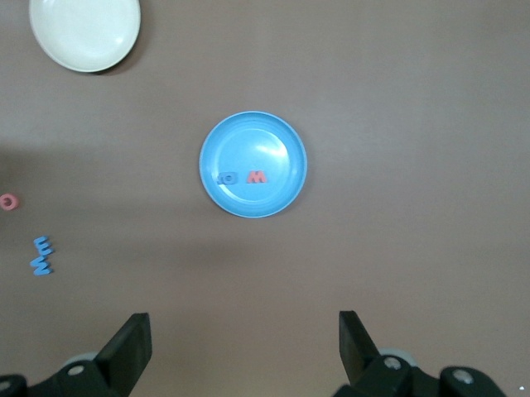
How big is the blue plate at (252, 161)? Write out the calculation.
True span ≈ 19.9 cm
Opposite edges: (199, 164), (306, 164)
Span in the image = 306 - 199 = 107 px
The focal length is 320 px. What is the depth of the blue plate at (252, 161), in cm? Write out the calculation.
Distance = focal length × true span / span in the image = 320 × 19.9 / 107 = 59.5 cm
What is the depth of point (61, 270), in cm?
65.4
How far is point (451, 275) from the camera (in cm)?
63.4
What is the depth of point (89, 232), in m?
0.64
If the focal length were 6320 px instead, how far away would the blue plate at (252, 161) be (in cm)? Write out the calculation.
Distance = focal length × true span / span in the image = 6320 × 19.9 / 107 = 1175.4 cm
